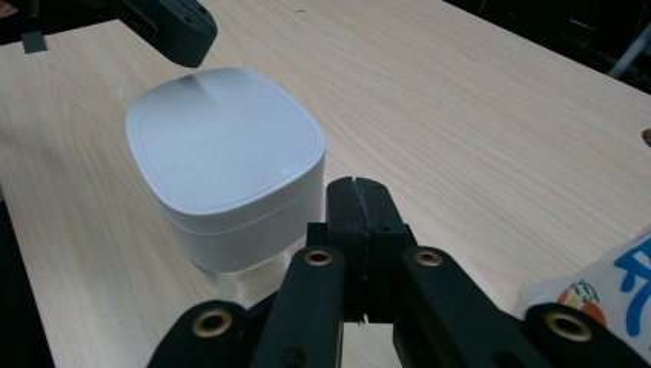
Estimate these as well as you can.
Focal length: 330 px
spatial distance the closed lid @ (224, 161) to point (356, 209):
2.6 in
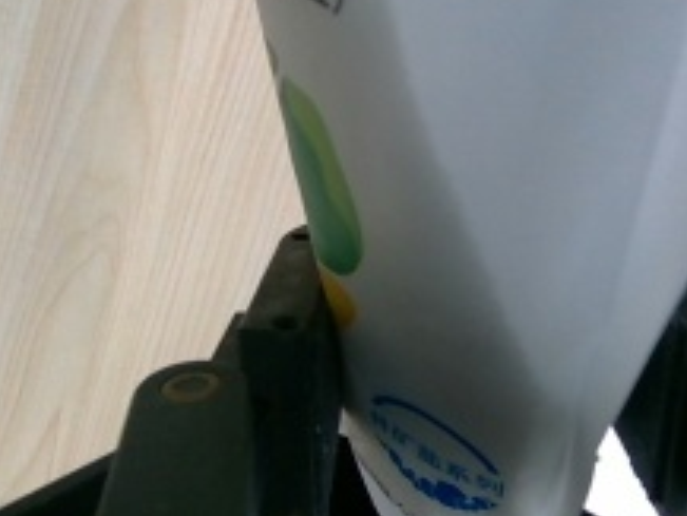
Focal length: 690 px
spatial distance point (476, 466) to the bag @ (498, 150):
1.7 in
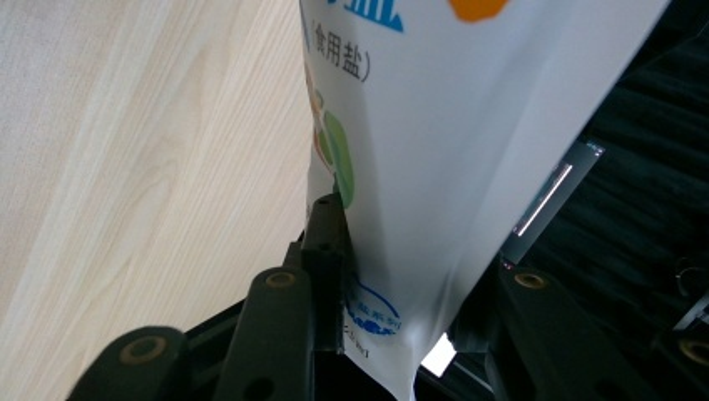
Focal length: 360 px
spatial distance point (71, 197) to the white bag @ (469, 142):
8.3 in
